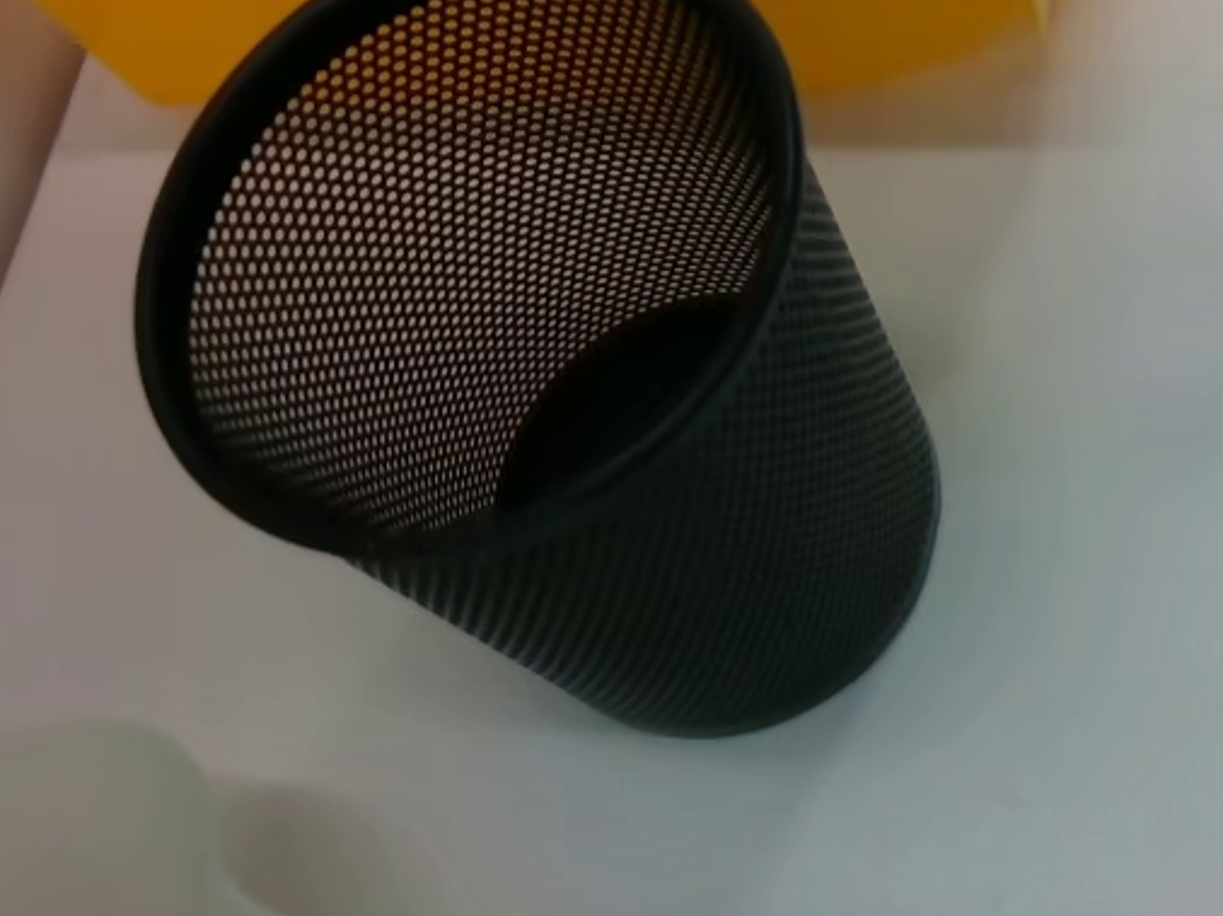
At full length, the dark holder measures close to 4.8 inches.
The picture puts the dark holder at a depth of 9.9 inches.
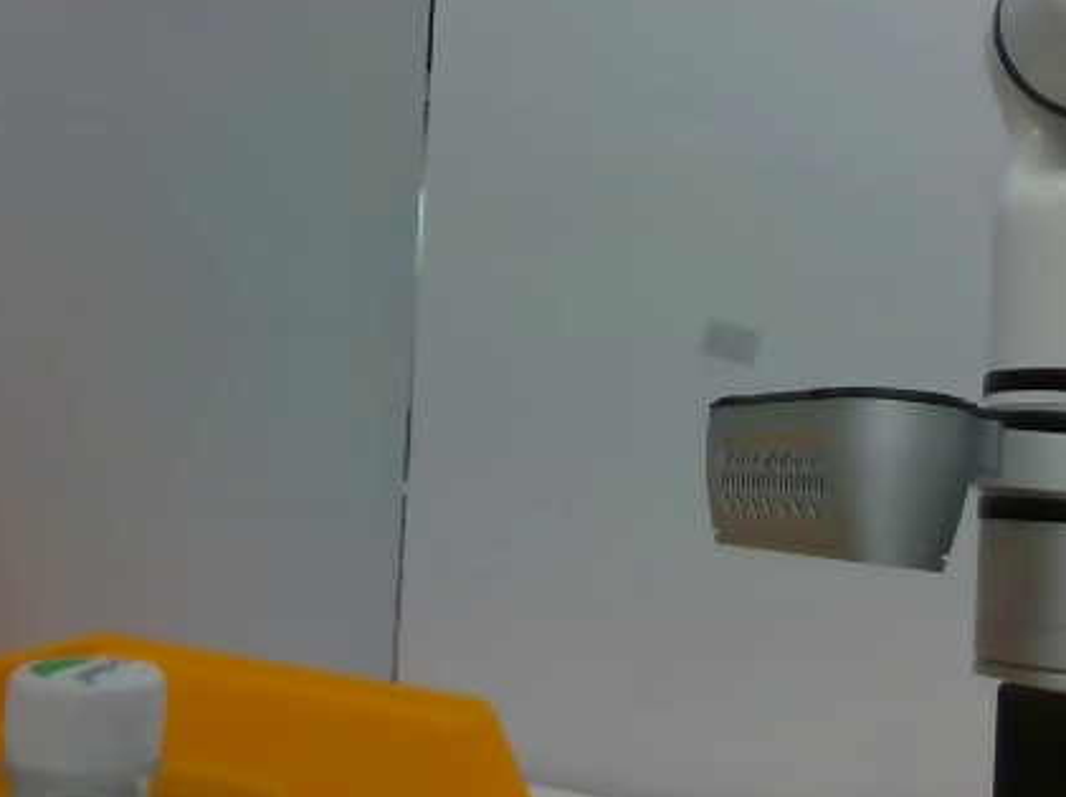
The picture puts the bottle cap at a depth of 11.8 inches.
